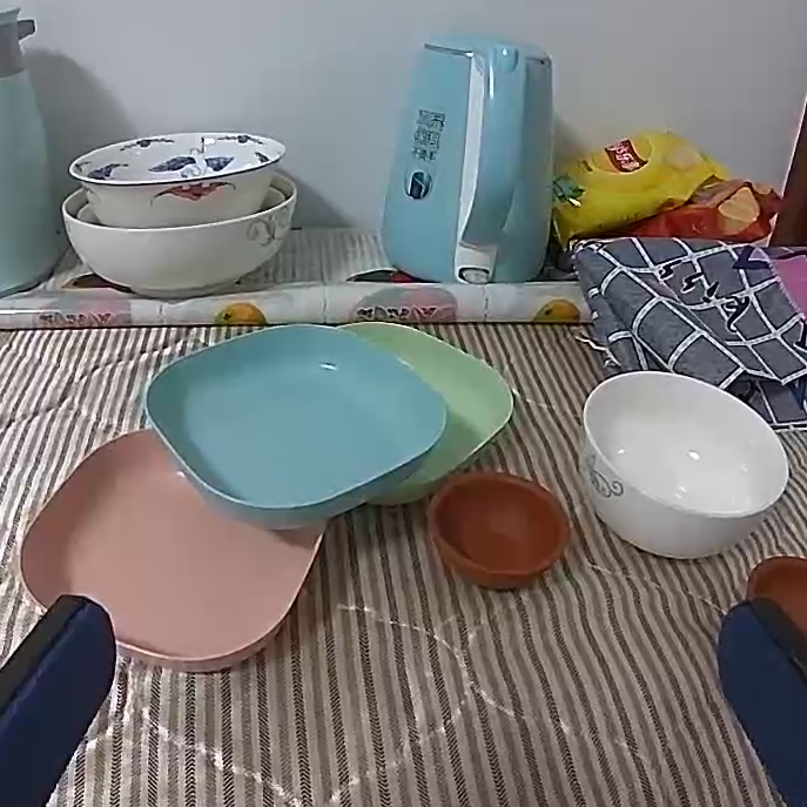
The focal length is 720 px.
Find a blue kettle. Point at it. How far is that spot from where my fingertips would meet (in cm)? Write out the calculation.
Where the fingertips would meet: pixel (418, 584), depth: about 13.1 cm
Blue kettle: pixel (472, 172), depth: about 53.3 cm
Forward = object depth - fingertip depth = 53.3 - 13.1 = 40.2 cm
Right of the fingertips: about 4.1 cm
Down from the fingertips: about -20.6 cm
Distance = sqrt(forward^2 + right^2 + down^2) = sqrt(40.2^2 + 4.1^2 + (-20.6)^2) = 45.4 cm
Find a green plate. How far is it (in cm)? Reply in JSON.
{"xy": [472, 389], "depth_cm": 46.3}
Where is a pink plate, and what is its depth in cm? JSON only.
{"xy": [192, 585], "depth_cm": 33.2}
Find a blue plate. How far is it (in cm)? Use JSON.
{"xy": [296, 421], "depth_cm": 39.7}
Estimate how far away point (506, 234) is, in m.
0.569
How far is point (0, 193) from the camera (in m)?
0.499
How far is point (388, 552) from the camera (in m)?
0.371
